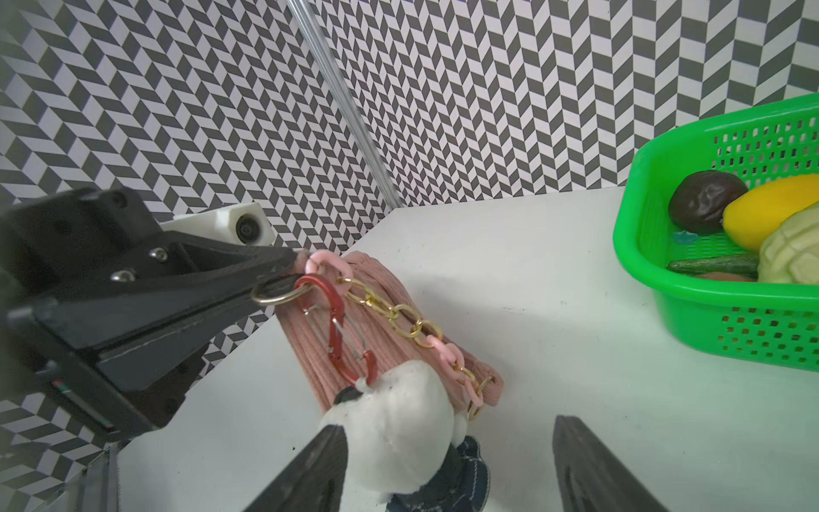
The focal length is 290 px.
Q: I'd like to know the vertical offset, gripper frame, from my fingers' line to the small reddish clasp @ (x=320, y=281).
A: About 2.2 cm up.
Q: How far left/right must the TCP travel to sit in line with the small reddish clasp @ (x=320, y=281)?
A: It's 5.1 cm to the left.
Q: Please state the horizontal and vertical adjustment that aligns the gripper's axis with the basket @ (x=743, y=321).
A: It's 20.1 cm to the right and 2.2 cm down in the gripper's frame.
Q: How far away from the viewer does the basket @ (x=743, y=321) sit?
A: I'd estimate 18.2 cm.
